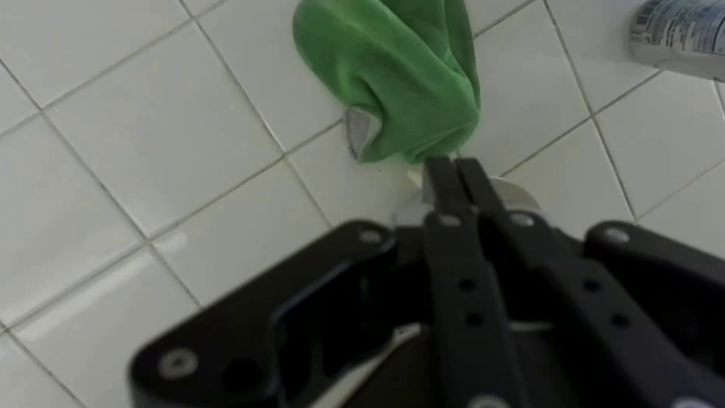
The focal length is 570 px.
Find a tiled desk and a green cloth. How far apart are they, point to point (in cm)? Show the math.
Tiled desk: pixel (107, 133), depth ≈ 37.5 cm
Green cloth: pixel (399, 46), depth ≈ 37.0 cm
Offset across the image ≈ 19.9 cm
Depth offset = 37.5 - 37.0 = 0.5 cm
Straight-line distance = √(offset across the image² + depth offset²) = √(19.9² + 0.5²) = 19.9 cm
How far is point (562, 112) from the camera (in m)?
0.452
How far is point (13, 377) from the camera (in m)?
0.404
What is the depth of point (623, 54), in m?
0.451
